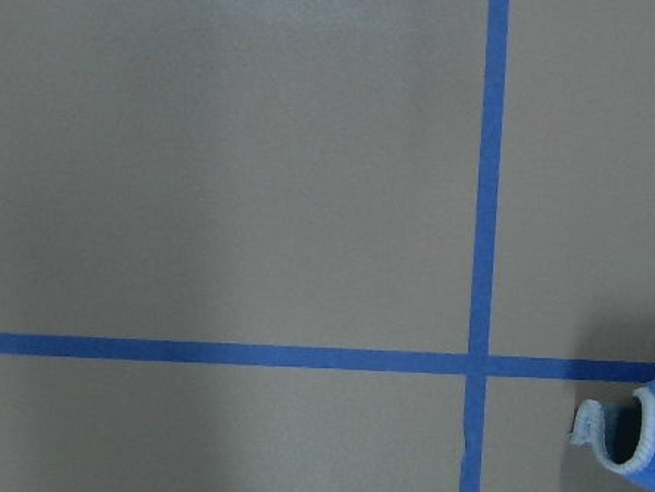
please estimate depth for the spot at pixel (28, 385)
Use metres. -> It's roughly 0.325 m from the lens.
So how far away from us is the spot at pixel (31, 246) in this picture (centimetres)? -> 32.2 cm from the camera.
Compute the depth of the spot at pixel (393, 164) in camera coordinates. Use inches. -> It's 13.1 in away.
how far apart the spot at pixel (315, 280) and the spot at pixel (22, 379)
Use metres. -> My estimate is 0.149 m.
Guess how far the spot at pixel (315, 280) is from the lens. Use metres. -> That's 0.332 m.
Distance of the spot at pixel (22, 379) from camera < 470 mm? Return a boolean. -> True
